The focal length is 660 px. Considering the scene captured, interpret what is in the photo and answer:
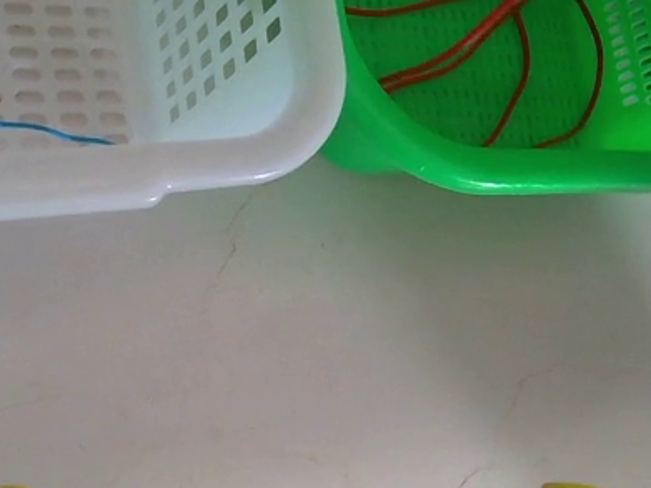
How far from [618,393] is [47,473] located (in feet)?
0.964

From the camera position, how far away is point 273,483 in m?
0.270

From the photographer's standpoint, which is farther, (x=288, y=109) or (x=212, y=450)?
(x=212, y=450)

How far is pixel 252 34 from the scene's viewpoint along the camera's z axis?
0.723 ft

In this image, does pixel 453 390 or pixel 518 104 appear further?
pixel 518 104

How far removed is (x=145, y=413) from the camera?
254 millimetres

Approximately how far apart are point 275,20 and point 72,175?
8.8 centimetres

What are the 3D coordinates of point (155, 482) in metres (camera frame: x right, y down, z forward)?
(-0.067, 0.094, 0.250)

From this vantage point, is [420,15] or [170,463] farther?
[420,15]

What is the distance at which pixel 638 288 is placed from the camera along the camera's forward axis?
387 millimetres

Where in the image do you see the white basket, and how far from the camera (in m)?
(243,160), 0.181 m

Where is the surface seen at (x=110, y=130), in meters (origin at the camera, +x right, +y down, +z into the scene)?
(-0.089, -0.047, 0.267)

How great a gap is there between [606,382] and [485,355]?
8.1cm

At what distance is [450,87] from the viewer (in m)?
0.354

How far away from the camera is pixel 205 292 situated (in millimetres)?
275

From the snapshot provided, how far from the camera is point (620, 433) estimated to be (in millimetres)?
359

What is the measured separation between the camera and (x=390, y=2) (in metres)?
0.348

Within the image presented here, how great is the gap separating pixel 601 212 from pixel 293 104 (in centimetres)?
25.6
